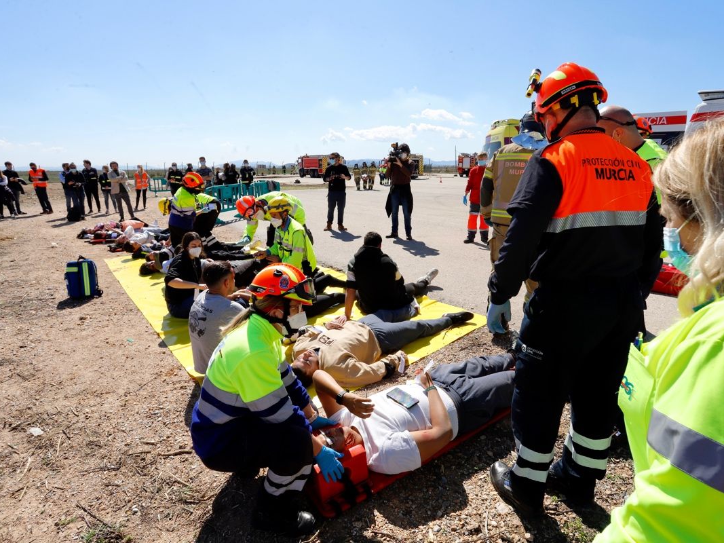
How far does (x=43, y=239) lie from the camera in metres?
11.9

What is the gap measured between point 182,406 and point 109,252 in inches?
321

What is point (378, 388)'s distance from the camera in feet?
12.5

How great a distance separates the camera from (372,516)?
2.48 m

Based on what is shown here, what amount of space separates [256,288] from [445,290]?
4.23 metres

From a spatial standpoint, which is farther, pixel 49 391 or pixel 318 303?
pixel 318 303

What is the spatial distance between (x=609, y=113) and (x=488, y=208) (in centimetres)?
229

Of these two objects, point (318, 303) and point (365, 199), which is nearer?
point (318, 303)

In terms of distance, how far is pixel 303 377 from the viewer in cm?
365

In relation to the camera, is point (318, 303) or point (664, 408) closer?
point (664, 408)

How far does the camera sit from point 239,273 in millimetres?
6379

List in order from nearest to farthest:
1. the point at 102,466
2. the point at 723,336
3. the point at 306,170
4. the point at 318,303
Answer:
the point at 723,336
the point at 102,466
the point at 318,303
the point at 306,170

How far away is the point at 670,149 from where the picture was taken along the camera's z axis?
106 cm

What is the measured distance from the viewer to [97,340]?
206 inches

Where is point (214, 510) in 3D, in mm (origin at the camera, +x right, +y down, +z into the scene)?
(-931, 1514, 2594)

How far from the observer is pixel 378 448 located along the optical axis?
8.77 feet

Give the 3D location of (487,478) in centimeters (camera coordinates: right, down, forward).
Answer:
(83, 136, 269)

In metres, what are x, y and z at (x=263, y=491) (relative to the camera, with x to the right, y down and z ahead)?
(-0.58, 1.30, 2.43)

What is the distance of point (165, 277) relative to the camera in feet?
17.7

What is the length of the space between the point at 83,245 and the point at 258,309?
36.4 ft

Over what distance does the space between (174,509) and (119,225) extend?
11583 millimetres

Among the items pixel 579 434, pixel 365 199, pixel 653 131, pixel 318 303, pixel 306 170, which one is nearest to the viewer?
pixel 579 434

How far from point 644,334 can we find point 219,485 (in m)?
3.93
